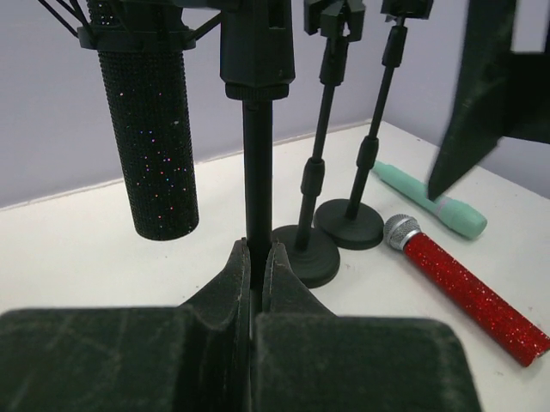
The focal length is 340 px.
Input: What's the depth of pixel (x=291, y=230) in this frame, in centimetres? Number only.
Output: 48.2
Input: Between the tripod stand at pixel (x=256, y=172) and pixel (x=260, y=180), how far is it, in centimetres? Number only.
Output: 0.4
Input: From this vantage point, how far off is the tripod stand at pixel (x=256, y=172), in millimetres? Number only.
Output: 120
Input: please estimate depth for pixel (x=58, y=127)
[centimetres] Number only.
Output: 49.3
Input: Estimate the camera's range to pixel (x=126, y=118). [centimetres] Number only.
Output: 15.8
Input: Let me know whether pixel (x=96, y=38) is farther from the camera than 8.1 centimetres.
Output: yes
